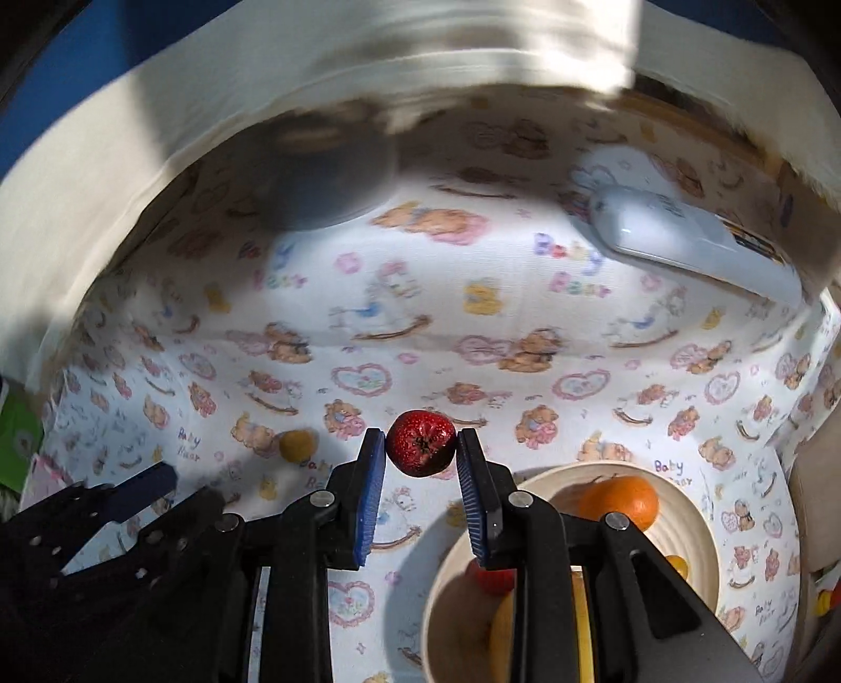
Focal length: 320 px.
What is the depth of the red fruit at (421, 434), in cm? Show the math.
True span ≈ 2.6 cm
Opposite edges: (421, 410), (421, 476)
Apparent span = 476 - 410 = 66 px
Depth = focal length · true span / apparent span = 320 · 2.6 / 66 = 12.6 cm
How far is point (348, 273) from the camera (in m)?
0.129
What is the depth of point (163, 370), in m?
0.209
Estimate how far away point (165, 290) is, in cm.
14.1
